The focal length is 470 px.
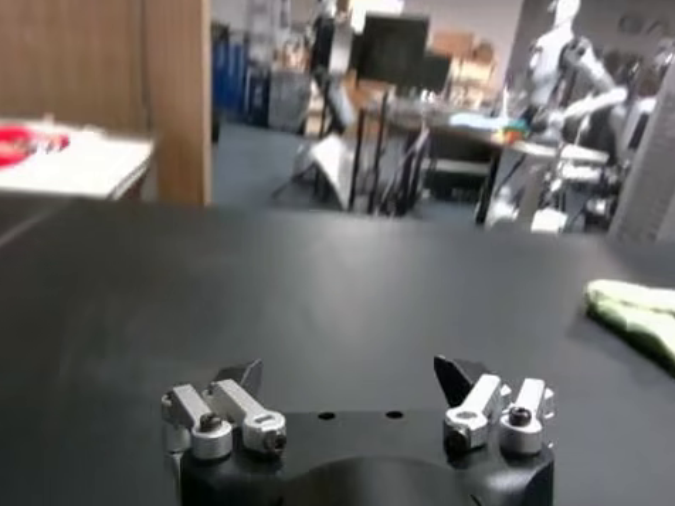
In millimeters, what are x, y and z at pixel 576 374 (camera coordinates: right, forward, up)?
(209, 407, -107)

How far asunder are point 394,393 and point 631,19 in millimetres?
8975

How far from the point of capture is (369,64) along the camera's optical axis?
7.458 ft

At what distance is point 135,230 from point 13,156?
1.220 feet

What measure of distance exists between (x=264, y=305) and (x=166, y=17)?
976mm

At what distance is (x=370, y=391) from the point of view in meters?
0.353

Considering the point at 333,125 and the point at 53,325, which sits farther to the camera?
the point at 333,125

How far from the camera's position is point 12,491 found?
9.42 inches

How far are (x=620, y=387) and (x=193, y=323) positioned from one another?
0.372 metres

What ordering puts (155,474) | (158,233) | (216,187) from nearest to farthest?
(155,474) → (158,233) → (216,187)

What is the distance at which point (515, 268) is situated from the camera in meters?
0.614

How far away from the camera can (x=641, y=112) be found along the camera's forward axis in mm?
1915

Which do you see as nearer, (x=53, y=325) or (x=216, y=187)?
(x=53, y=325)

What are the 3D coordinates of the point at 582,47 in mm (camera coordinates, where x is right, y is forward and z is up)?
(1344, 2566, 1128)

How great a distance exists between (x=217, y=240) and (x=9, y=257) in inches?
8.64

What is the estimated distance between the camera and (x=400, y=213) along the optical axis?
8.191 ft

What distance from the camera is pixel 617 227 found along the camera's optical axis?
1.610 m

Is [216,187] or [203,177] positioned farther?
[216,187]

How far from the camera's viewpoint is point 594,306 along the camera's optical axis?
521mm

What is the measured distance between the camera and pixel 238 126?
20.474 feet

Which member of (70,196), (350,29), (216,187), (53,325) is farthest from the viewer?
(216,187)

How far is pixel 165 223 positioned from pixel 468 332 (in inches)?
16.04

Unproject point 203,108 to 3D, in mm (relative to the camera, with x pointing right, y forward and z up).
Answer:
(-301, 1041, 323)
